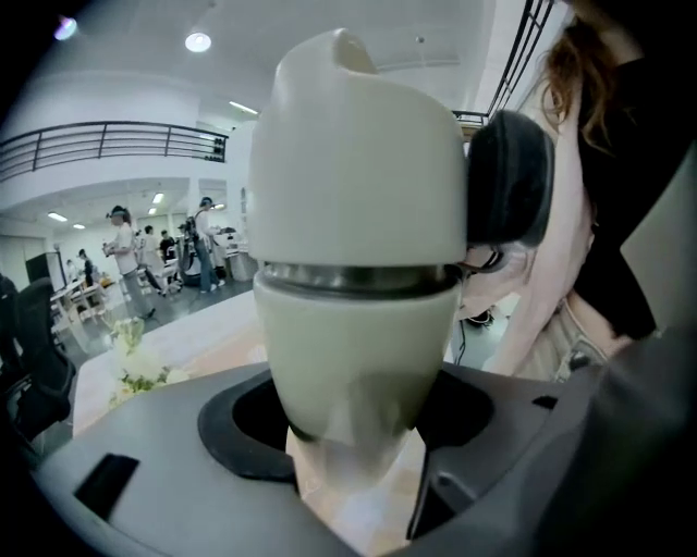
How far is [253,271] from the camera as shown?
9.358 ft

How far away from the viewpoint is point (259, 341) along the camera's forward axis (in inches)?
13.32

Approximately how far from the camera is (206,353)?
0.272 m

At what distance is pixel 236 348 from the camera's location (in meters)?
0.304

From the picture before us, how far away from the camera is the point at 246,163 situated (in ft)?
8.948
